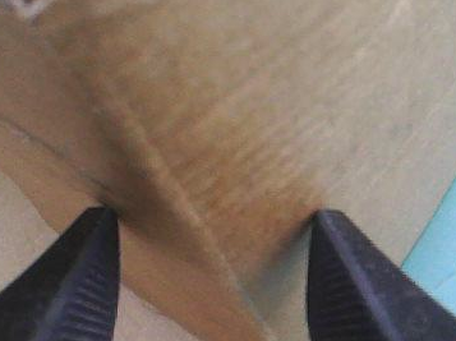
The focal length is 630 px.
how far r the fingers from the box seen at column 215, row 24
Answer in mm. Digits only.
66
